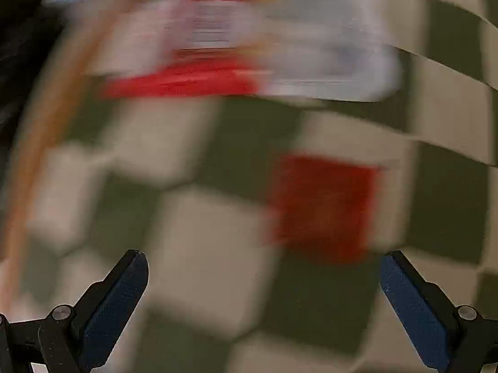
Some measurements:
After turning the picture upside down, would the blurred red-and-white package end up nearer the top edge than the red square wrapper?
no
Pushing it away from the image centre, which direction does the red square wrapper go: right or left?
right
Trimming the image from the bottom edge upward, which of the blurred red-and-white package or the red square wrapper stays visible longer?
the blurred red-and-white package
